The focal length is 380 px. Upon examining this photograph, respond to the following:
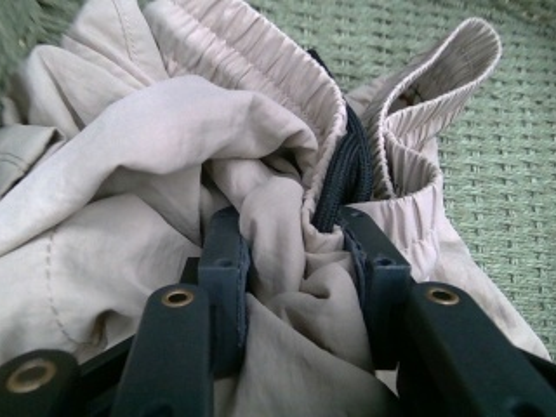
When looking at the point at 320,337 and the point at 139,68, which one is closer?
the point at 320,337

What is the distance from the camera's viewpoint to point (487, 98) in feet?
0.898

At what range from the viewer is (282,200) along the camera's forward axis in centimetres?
9.5

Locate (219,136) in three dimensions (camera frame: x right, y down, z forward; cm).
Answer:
(-1.6, -1.9, 10.0)

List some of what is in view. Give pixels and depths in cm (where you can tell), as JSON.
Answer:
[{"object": "beige garment", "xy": [141, 148], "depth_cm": 8.8}, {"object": "elastic waistband", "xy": [252, 61], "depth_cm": 14.5}, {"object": "dark drawstring", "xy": [348, 165]}]

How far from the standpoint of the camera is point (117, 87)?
0.122 meters

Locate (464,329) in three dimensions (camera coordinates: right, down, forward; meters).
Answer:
(0.030, 0.019, 0.062)

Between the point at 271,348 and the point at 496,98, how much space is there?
0.278 meters

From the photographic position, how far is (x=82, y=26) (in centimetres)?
12.6

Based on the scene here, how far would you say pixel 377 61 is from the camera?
241 millimetres

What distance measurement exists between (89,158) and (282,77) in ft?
0.274

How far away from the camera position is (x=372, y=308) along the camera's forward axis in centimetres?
7.8

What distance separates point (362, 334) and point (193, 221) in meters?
0.059

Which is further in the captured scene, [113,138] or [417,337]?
[113,138]

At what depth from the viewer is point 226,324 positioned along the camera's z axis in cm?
7.5

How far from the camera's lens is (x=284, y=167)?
128 mm

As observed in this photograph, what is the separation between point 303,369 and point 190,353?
2.5 centimetres

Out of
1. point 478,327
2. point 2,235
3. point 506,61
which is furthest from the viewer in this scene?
point 506,61
